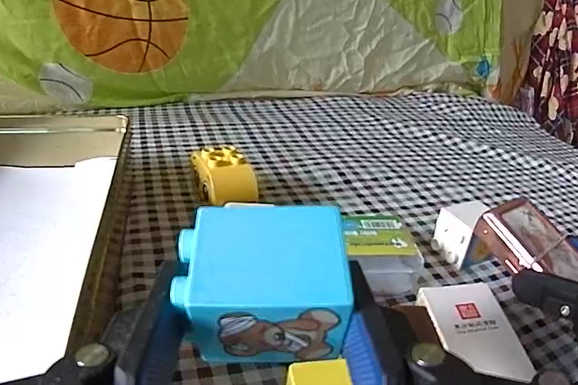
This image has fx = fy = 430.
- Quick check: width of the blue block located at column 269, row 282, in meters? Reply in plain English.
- For the blue block located at column 269, row 282, the width is 0.043 m.
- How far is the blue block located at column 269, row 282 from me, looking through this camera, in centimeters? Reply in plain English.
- In camera coordinates, the blue block located at column 269, row 282 has a depth of 9.5 cm.
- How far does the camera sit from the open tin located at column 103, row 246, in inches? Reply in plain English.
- In camera coordinates, the open tin located at column 103, row 246 has a depth of 7.4 in.
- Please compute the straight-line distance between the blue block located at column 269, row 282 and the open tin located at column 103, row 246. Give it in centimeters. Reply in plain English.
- The actual distance between the blue block located at column 269, row 282 and the open tin located at column 103, row 246 is close to 11.9 cm.
